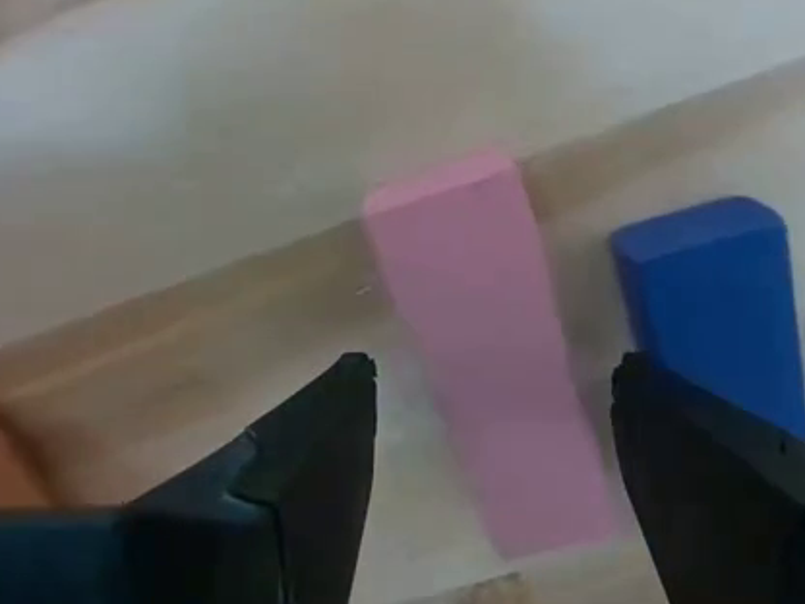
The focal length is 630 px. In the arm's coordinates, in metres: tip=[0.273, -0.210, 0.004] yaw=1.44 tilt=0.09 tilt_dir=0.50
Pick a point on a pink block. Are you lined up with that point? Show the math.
Pink block: at (480, 370)
Where the gripper would land: (496, 378)
Error right in the image ≈ -0.003 m
Error up in the image ≈ 0.002 m
Image right, in the arm's axes = (cos(yaw), sin(yaw)) = (cos(1.44), sin(1.44)) = (0.130, 0.991)
Image up, in the arm's axes = (-sin(yaw), cos(yaw)) = (-0.991, 0.130)
Move = error right * image right + error up * image up = -0.003 * (0.130, 0.991) + 0.002 * (-0.991, 0.130) = (-0.002, -0.003) m
Target = tip + move = (0.273, -0.210) + (-0.002, -0.003) = (0.271, -0.213) m
Distance to move = sqrt((-0.002)^2 + (-0.003)^2) = 0.004 m
Lined up (within 0.02 m)? 0.004 < 0.02, so yes
